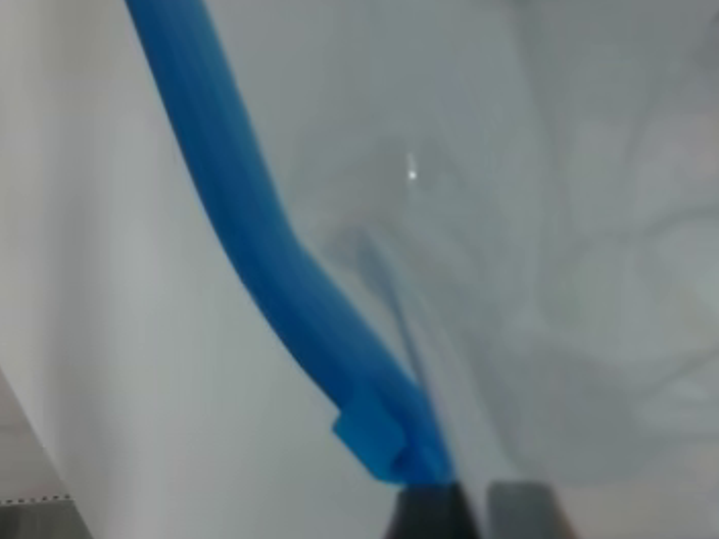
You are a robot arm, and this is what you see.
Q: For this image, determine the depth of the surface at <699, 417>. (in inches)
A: approximately 11.5 inches
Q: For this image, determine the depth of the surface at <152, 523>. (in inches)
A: approximately 21.0 inches
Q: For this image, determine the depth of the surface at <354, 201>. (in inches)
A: approximately 16.2 inches
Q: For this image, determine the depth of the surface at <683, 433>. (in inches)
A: approximately 11.6 inches
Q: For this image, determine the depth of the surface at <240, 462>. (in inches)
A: approximately 18.6 inches
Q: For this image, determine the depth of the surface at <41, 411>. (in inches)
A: approximately 25.2 inches
